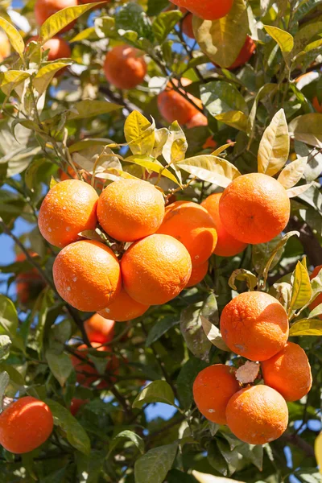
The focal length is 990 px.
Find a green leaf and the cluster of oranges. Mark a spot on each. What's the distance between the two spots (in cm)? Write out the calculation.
Green leaf: at (274, 146), depth ~ 113.1 cm
Cluster of oranges: at (275, 364), depth ~ 105.7 cm
Gap in the image plane ~ 23.9 cm
Depth gap = 113.1 - 105.7 = 7.4 cm
Distance = sqrt(gap in the image plane**2 + depth gap**2) = sqrt(23.9**2 + 7.4**2) = 25.0 cm
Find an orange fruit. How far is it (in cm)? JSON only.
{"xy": [254, 325], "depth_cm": 102.7}
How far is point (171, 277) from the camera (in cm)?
102.4
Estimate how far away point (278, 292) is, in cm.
112.3
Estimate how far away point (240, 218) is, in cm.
106.1
